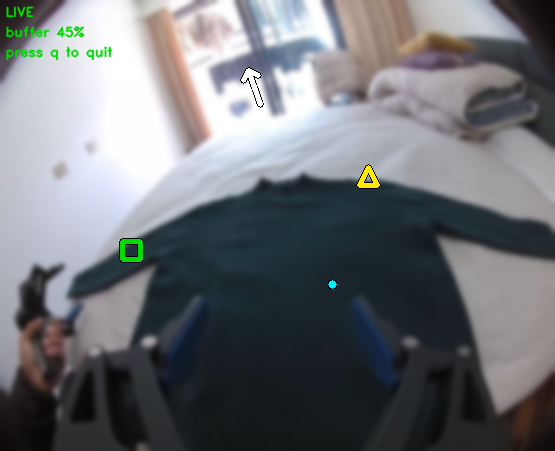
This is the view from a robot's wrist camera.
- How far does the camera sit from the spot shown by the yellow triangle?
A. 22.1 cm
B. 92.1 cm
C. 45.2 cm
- C
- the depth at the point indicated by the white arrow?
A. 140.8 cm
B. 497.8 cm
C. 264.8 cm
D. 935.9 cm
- C
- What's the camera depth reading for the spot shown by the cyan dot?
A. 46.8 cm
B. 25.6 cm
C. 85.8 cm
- B
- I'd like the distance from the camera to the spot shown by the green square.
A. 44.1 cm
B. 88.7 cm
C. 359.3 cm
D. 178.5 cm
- A
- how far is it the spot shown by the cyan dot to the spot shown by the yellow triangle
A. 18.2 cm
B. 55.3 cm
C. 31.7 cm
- C
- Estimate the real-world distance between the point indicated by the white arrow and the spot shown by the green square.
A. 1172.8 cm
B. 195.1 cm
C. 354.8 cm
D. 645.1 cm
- C
